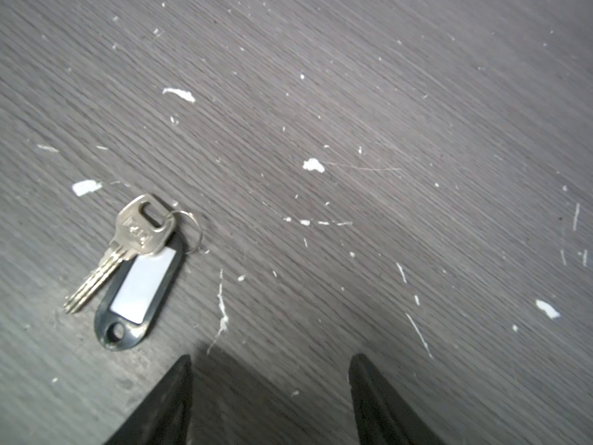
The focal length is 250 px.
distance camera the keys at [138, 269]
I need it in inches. The z-distance from the camera to the keys at [138, 269] is 3.8 in.
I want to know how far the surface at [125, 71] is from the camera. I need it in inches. From the viewpoint of this photo, the surface at [125, 71] is 4.7 in away.
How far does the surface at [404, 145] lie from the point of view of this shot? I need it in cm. In camera coordinates, the surface at [404, 145] has a depth of 14.1 cm.
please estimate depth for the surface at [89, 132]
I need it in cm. The range from the camera to the surface at [89, 132] is 10.8 cm.
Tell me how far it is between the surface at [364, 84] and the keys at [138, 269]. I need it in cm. Taking depth into account, the surface at [364, 84] and the keys at [138, 269] are 14.5 cm apart.
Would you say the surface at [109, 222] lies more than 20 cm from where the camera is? No
